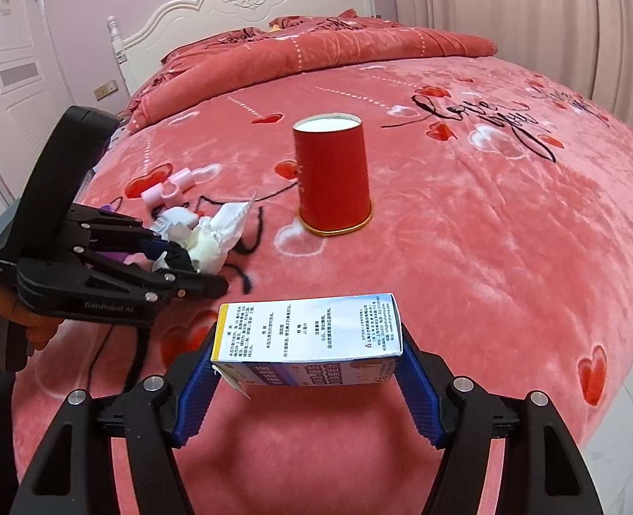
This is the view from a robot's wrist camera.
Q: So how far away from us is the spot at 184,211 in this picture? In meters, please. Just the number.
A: 0.246
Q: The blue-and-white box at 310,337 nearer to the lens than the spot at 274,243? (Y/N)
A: Y
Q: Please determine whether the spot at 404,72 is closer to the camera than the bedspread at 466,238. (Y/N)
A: N
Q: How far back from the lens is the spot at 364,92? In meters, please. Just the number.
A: 0.518
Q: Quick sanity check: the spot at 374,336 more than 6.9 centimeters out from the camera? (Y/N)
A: Y
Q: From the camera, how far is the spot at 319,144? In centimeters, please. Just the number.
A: 18.2
